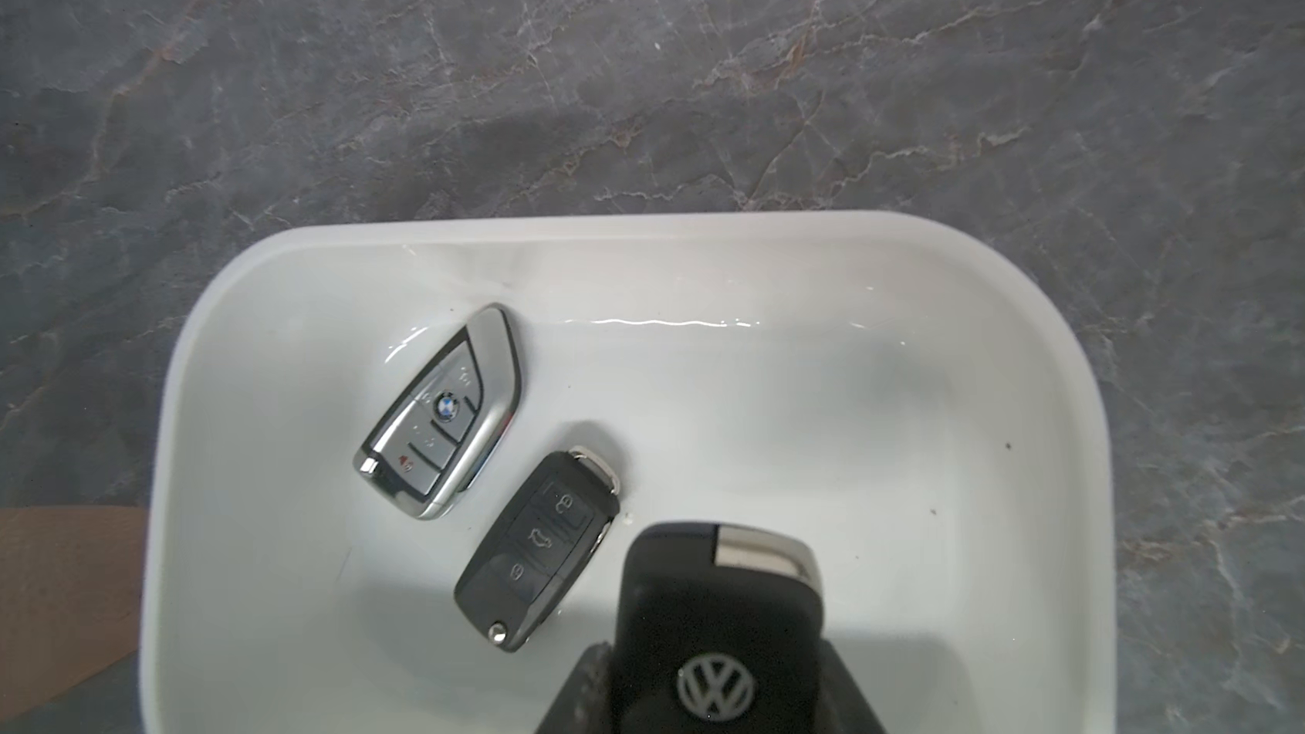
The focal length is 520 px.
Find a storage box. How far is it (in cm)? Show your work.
Pixel: (623, 228)
Edge pixels: (151, 518), (1111, 518)
Size in pixels = 1111 - 151 = 960 px
Real size ~ 24.9 cm
Depth = focal length * real size / size in pixels = 520 * 24.9 / 960 = 13.5 cm
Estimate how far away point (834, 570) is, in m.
0.17
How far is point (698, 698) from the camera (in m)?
0.08
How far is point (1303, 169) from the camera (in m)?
0.15
